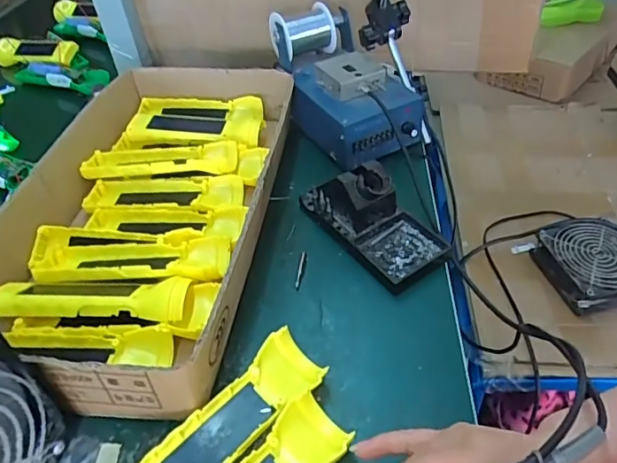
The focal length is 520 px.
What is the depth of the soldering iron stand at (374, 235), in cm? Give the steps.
Endpoints: (334, 177), (419, 278)
True size ~ 13.1 cm
Apparent size = sqrt((419 - 334)**2 + (278 - 177)**2) = 132 px
Distance from the camera = focal length * true size / apparent size = 520 * 13.1 / 132 = 51.6 cm
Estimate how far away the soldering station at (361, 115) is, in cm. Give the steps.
Endpoints: (291, 111), (424, 111)
True size ~ 16.3 cm
Apparent size = 424 - 291 = 133 px
Distance from the camera = focal length * true size / apparent size = 520 * 16.3 / 133 = 63.7 cm
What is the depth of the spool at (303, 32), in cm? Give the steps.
Endpoints: (271, 40), (335, 24)
True size ~ 8.6 cm
Apparent size = sqrt((335 - 271)**2 + (40 - 24)**2) = 66 px
Distance from the camera = focal length * true size / apparent size = 520 * 8.6 / 66 = 67.8 cm
